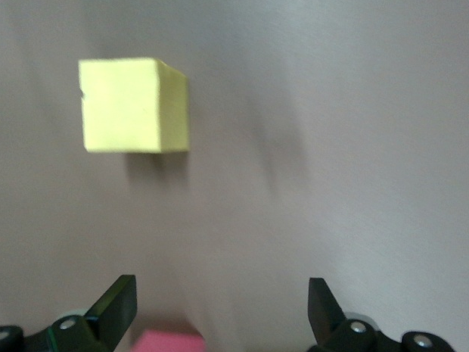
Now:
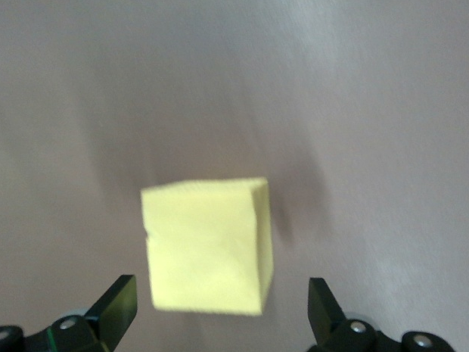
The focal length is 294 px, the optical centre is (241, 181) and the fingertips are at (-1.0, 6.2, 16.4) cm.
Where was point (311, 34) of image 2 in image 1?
out of view
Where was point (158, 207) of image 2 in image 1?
[91, 72]
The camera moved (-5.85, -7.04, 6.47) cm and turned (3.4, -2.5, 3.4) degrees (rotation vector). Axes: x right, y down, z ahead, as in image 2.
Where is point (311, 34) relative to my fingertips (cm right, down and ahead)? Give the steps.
Match in image 1: out of view, so can't triangulate
Depth ≈ 18.2 cm
Right of the camera = (x − centre x) × depth / focal length = (311 − 241) × 18.2 / 294 = 4.3 cm
Down from the camera = (y − centre y) × depth / focal length = (34 − 181) × 18.2 / 294 = -9.1 cm
From the fingertips = (right, down, depth) − fingertips = (4.3, -9.1, 18.2) − (-1.0, 6.2, 16.4) = (5.3, -15.3, 1.8) cm
Is that point where the fingertips would close? no
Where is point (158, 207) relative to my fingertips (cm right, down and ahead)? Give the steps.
Match in image 1: (91, 72)
Lens distortion: small
Without the rotation = (91, 72) rotated by (-3.4, 2.5, -3.4) degrees = (104, 102)
Disparity in y = 102 − 207 = -105 px
Pixels from centre = 102 − 181 = -79 px
Depth = (focal length × move down − pixels from centre × move ahead) / disparity = (294 × (-7.04) − (-79) × 6.47) / (-105) = (-2069.76 − (-511.13)) / (-105) = -1558.63 / (-105) = 14.8 cm
Right of the camera = (x − centre x) × depth / focal length = (158 − 241) × 14.8 / 294 = -4.2 cm
Down from the camera = (y − centre y) × depth / focal length = (207 − 181) × 14.8 / 294 = 1.3 cm
From the fingertips = (right, down, depth) − fingertips = (-4.2, 1.3, 14.8) − (-1.0, 6.2, 16.4) = (-3.2, -4.9, -1.6) cm
Is that point where the fingertips would close? no
